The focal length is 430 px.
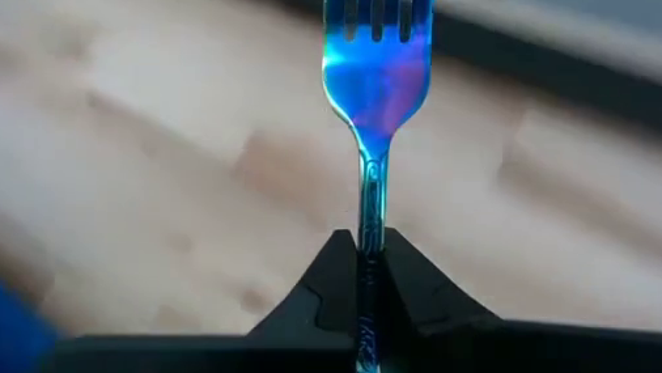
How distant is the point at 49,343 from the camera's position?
0.205 meters

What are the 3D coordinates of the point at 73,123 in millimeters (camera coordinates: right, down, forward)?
(-152, -37, 244)

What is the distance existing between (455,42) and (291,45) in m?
0.085

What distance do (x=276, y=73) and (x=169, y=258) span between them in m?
0.109

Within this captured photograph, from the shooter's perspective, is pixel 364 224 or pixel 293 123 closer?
pixel 364 224

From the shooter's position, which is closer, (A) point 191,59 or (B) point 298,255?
(B) point 298,255

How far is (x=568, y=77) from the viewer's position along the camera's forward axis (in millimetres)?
193

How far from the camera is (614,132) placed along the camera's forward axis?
0.603ft

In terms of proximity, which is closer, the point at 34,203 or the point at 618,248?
the point at 618,248

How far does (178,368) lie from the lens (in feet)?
0.118

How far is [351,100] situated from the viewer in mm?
93

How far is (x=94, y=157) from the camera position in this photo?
0.767ft

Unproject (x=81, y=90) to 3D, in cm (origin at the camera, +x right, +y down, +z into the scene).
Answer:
(-15.1, -5.8, 25.0)

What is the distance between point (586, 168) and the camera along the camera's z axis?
18.2cm

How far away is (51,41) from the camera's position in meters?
0.267

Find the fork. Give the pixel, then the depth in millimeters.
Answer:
(376, 84), 94 millimeters

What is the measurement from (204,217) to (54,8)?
0.196 meters

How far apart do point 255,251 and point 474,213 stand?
0.325ft

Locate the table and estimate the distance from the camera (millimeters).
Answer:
[123, 110], 239 millimeters
